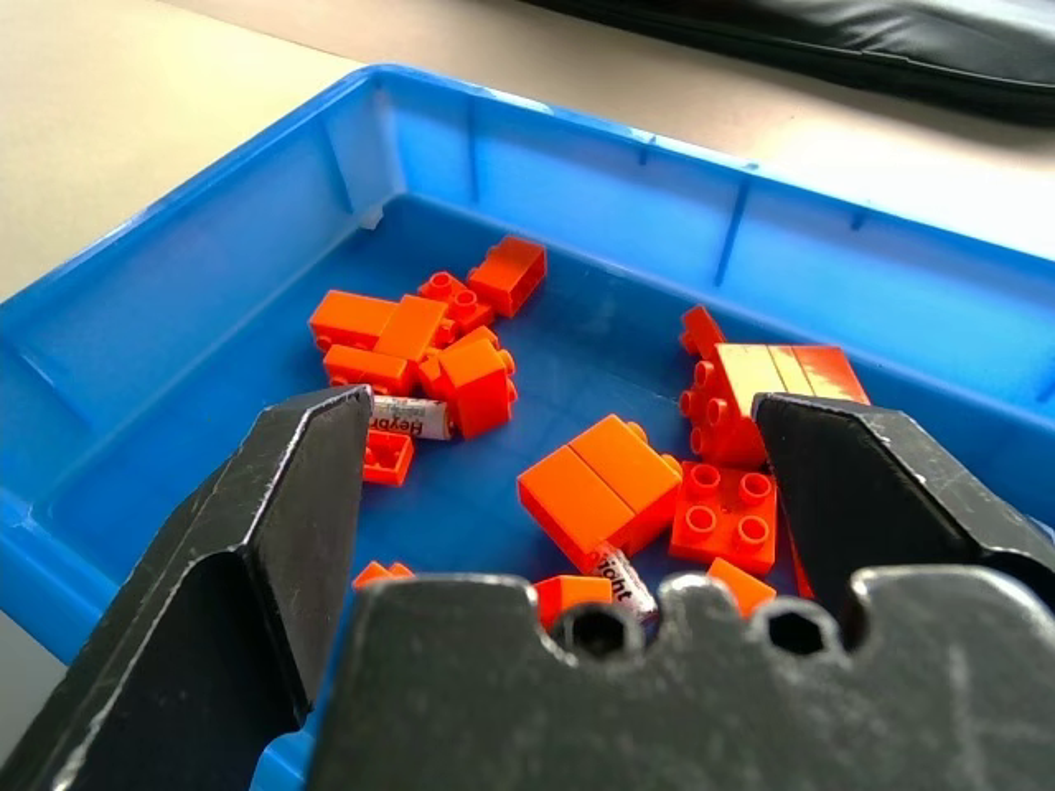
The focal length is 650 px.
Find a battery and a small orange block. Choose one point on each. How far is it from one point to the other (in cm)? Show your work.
Battery: at (422, 419), depth: about 22.0 cm
Small orange block: at (511, 272), depth: about 25.8 cm
Difference in the image plane: about 6.4 cm
Depth difference = 25.8 - 22.0 = 3.8 cm
Total distance = sqrt(difference in the image plane^2 + depth difference^2) = sqrt(6.4^2 + 3.8^2) = 7.4 cm
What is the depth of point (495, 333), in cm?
25.7
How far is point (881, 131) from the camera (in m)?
0.35
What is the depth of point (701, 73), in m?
0.39
